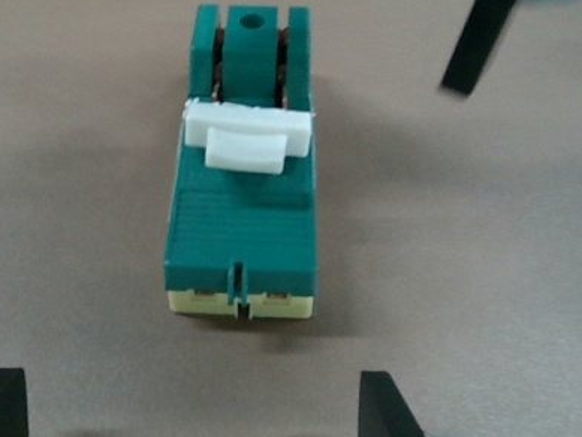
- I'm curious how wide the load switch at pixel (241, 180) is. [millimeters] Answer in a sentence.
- Measured across, the load switch at pixel (241, 180) comes to 43 millimeters.
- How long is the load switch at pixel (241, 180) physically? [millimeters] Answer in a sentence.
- The longest measurement of the load switch at pixel (241, 180) is around 108 millimeters.
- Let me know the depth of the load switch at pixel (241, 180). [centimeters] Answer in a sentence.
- The distance between the lens and the load switch at pixel (241, 180) is 17.9 centimeters.
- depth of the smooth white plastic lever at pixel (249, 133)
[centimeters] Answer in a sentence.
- The depth of the smooth white plastic lever at pixel (249, 133) is 17.2 centimeters.
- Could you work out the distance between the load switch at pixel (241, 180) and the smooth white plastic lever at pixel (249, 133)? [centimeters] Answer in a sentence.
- distance from the load switch at pixel (241, 180) to the smooth white plastic lever at pixel (249, 133) is roughly 1.5 centimeters
